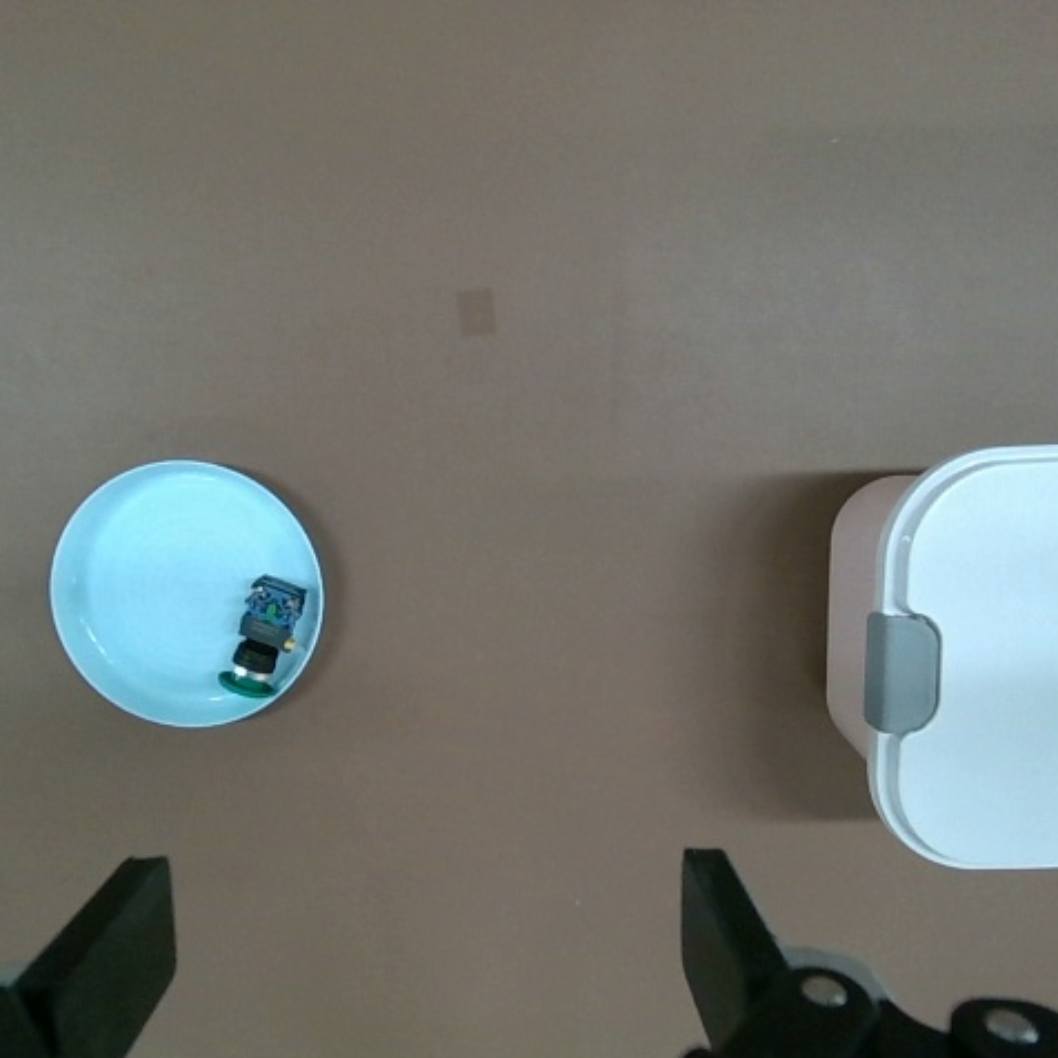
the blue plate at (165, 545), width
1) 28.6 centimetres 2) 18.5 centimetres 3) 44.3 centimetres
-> 2)
